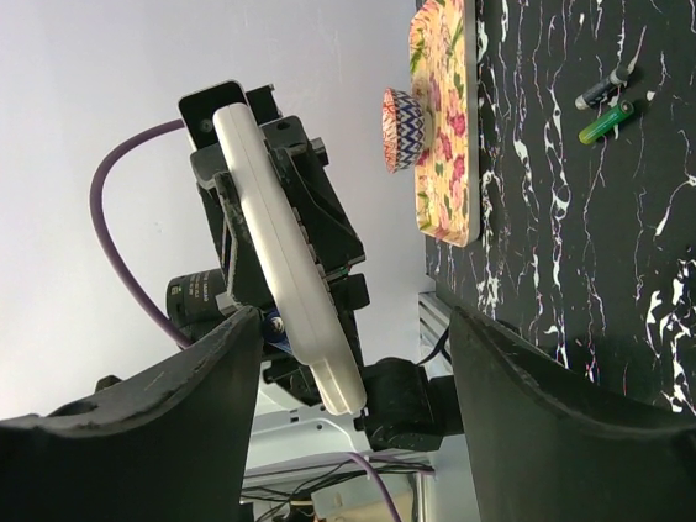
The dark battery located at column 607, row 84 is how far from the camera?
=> 0.288 metres
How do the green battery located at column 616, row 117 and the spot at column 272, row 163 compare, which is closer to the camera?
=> the spot at column 272, row 163
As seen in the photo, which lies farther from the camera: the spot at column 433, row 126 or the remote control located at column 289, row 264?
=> the spot at column 433, row 126
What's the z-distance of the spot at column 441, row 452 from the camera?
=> 0.758 metres
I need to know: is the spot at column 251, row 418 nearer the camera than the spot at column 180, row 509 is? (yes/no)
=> no
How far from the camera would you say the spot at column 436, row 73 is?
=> 0.615 metres
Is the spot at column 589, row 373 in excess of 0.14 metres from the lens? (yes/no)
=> yes
